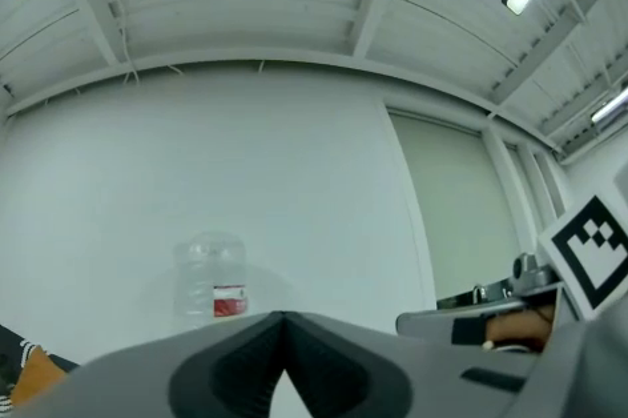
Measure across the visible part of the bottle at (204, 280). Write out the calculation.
Actual size: about 22.9 cm
Opposite edges: (177, 280), (245, 280)
Size in pixels = 245 - 177 = 68 px
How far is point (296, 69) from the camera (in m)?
1.433
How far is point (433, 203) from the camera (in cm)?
135.8
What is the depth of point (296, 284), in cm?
89.1
